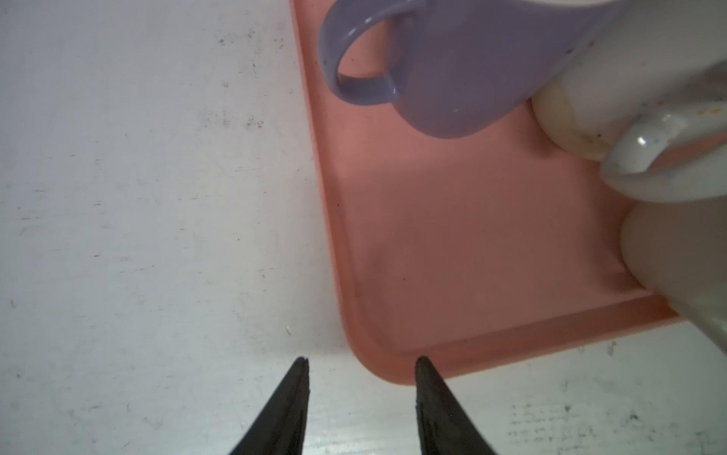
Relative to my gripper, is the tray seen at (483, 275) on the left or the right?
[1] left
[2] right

[2]

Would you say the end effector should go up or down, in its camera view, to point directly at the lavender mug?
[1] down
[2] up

[2]

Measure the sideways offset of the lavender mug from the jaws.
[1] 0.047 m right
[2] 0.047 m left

[1]

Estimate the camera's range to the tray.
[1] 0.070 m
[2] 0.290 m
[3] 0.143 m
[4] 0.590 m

[3]

